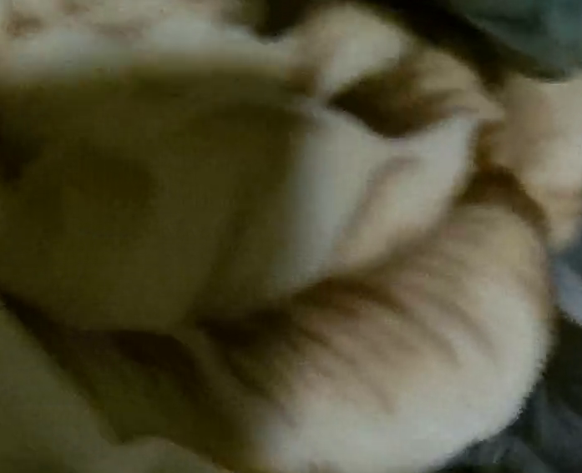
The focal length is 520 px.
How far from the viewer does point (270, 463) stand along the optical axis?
0.237 feet

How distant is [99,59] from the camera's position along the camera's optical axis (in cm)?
8.1

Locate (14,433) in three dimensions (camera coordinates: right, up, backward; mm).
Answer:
(-48, -32, -74)

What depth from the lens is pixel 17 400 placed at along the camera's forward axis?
7.0 cm

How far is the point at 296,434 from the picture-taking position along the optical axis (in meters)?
0.073

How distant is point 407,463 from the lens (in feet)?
0.252

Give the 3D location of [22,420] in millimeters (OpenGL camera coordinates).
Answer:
(-44, -28, -71)

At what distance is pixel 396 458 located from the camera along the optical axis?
0.250 ft

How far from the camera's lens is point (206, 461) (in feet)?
0.233

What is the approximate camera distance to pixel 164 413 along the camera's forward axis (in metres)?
0.074

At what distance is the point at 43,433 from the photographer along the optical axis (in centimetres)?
7.0

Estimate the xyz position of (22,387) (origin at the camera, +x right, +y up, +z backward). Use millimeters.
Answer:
(-43, -22, -71)
